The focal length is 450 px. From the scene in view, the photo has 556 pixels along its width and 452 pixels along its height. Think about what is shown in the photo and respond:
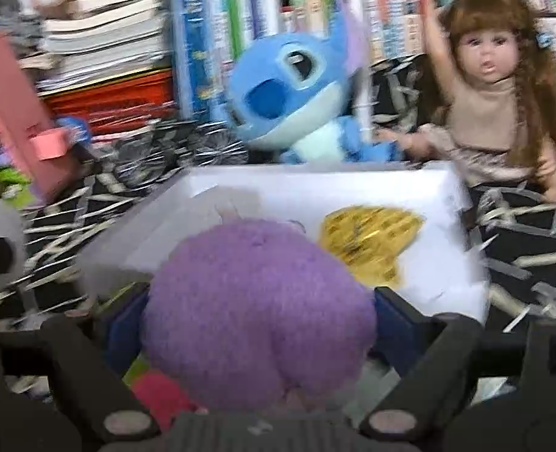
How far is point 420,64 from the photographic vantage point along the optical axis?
0.518m

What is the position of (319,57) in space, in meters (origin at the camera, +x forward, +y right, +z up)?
(0.457, 0.045, 0.177)

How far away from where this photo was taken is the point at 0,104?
1.636ft

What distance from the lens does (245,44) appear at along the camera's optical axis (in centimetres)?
57.9

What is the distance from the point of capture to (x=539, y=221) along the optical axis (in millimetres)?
379

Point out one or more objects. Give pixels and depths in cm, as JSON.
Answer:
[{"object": "white box", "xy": [444, 191], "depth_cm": 43.8}, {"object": "yellow bow", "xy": [371, 243], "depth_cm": 31.7}, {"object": "purple plush", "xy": [258, 319], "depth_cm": 11.8}]

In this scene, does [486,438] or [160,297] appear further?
[160,297]

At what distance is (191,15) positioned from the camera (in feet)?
1.812

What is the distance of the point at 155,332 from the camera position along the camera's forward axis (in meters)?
0.119

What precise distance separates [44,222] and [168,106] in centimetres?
22.9

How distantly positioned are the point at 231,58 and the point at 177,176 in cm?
19.4

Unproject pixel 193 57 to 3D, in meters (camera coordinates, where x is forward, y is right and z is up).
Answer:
(0.579, -0.114, 0.227)

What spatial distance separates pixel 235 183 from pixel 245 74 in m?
0.121

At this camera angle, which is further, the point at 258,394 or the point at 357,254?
the point at 357,254

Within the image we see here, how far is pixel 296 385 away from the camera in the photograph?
11.8cm

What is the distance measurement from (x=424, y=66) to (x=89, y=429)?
54.6 cm

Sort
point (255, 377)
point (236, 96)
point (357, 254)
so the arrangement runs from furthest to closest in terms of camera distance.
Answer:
point (236, 96)
point (357, 254)
point (255, 377)

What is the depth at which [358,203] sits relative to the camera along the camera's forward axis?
1.485ft
